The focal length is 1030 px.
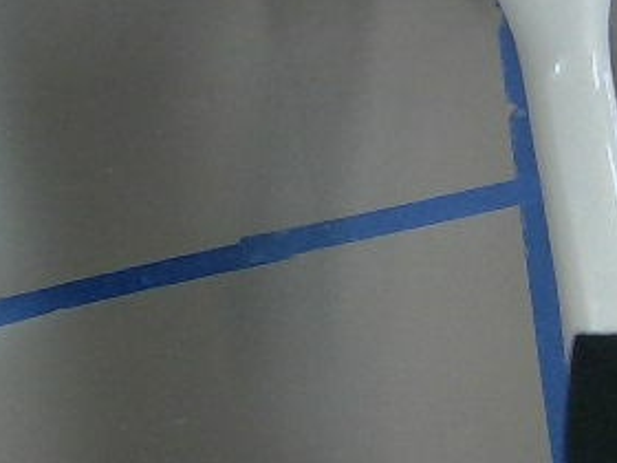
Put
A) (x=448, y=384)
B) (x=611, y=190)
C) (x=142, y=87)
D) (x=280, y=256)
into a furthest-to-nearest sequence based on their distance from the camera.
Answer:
(x=448, y=384), (x=280, y=256), (x=142, y=87), (x=611, y=190)

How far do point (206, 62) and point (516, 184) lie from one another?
11.8 centimetres

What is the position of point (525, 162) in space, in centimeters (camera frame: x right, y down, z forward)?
(7.5, -2.5, 37.0)

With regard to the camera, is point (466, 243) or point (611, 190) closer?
point (611, 190)

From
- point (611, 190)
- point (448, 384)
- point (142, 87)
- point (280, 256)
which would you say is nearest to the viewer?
point (611, 190)

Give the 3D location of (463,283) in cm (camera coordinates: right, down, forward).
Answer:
(5.5, 1.8, 38.5)

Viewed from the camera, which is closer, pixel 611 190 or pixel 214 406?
pixel 611 190

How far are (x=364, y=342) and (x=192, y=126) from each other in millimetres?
105

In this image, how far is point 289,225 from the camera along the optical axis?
0.36 metres

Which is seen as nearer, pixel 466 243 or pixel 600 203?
pixel 600 203

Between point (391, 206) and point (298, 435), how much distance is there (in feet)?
0.31

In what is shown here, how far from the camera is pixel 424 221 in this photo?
372 millimetres

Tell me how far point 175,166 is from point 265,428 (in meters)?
0.11

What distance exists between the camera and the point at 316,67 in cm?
34.3

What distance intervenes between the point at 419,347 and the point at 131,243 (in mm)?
113

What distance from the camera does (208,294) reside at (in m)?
0.37

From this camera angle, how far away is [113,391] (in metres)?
0.38

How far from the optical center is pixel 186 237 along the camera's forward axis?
0.36m

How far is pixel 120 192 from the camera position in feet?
1.15

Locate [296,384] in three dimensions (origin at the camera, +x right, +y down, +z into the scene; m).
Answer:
(-0.005, 0.056, 0.390)

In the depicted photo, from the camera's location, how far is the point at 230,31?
0.33 metres

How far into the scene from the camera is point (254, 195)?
358 mm
